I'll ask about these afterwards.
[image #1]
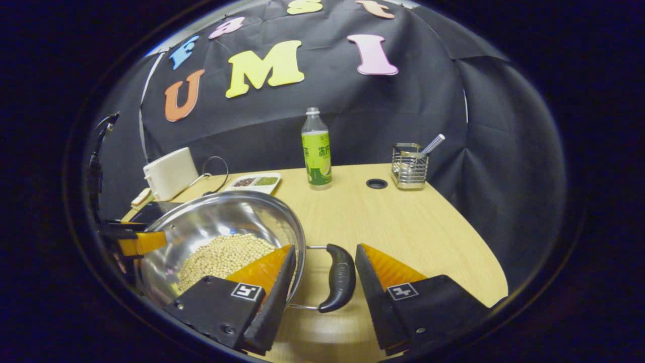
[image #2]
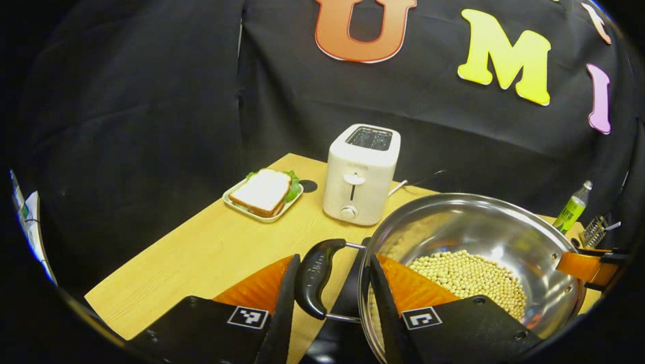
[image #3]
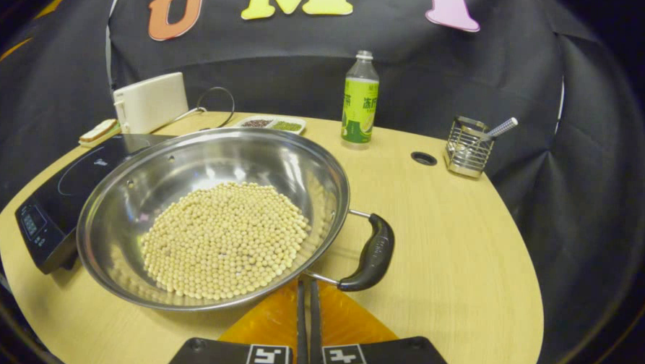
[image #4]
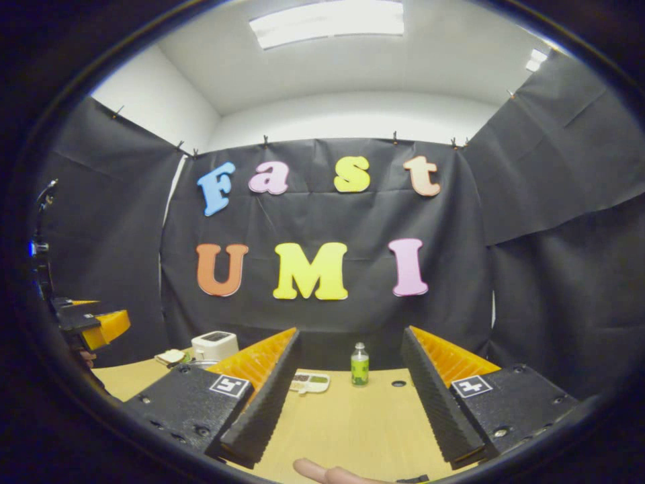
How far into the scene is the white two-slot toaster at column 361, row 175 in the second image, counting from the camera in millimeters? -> 361 millimeters
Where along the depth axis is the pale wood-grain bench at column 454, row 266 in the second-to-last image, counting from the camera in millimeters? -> 212 millimeters
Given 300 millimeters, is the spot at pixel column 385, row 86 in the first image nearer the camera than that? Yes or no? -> No
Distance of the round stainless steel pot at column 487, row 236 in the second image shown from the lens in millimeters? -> 211 millimeters
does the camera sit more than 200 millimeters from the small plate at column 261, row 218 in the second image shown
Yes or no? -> Yes
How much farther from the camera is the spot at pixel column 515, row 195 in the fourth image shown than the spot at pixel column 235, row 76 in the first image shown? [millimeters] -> 187 millimeters
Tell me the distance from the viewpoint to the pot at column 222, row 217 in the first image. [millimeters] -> 237 millimeters
